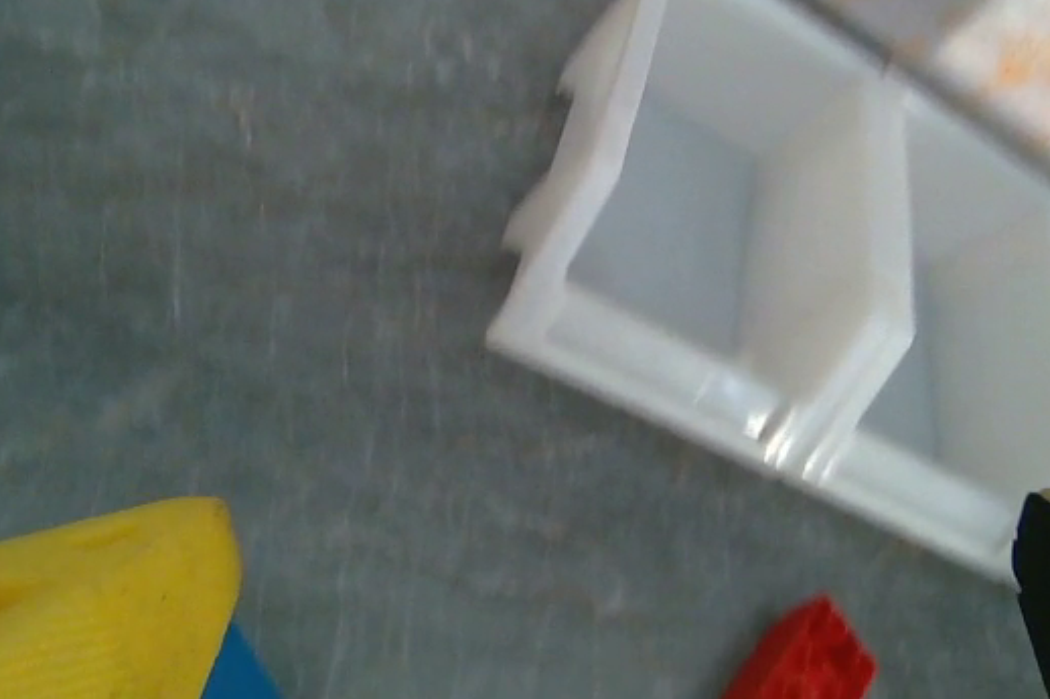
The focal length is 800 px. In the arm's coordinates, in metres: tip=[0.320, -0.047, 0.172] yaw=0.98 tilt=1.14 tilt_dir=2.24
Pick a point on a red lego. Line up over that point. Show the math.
Red lego: pixel (807, 673)
Going straight down, the gripper lands at: (283, 663)
Gap right in the image ≈ 0.163 m
Gap up in the image ≈ 0.005 m
Image right, in the arm's axes = (cos(yaw), sin(yaw)) = (cos(0.98), sin(0.98)) = (0.557, 0.830)
Image up, in the arm's axes = (-sin(yaw), cos(yaw)) = (-0.830, 0.557)
Move = gap right * image right + gap up * image up = 0.163 * (0.557, 0.830) + 0.005 * (-0.830, 0.557) = (0.087, 0.138) m
Goal = tip + move = (0.320, -0.047) + (0.087, 0.138) = (0.407, 0.091) m
Distance to move = sqrt(0.087^2 + 0.138^2) = 0.163 m
Lined up already (within 0.02 m)? 0.163 >= 0.02, so no
